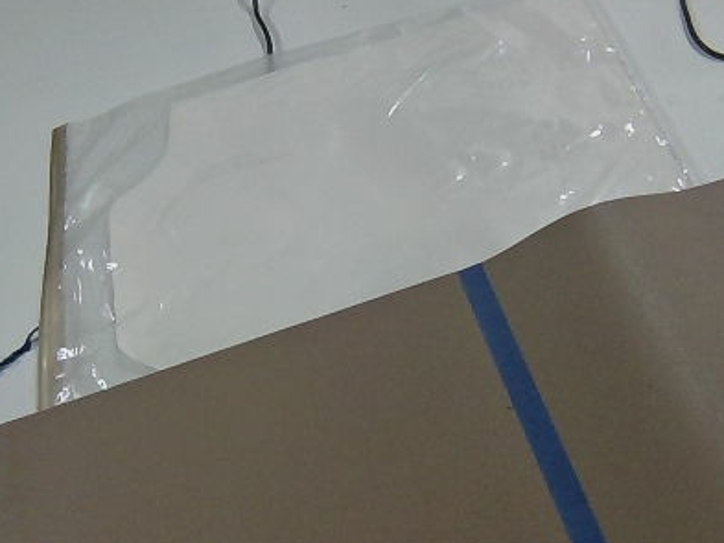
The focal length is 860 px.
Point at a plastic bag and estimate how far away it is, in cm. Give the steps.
Pixel: (262, 196)
Endpoints: (46, 269), (629, 73)
Apparent size = √((629 − 46)² + (269 − 73)²) = 615 px
Physical size ≈ 37.6 cm
Depth = focal length × physical size ÷ apparent size = 860 × 37.6 ÷ 615 = 52.6 cm
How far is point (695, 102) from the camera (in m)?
0.498
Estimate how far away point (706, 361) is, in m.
0.294
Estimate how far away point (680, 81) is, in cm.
50.9
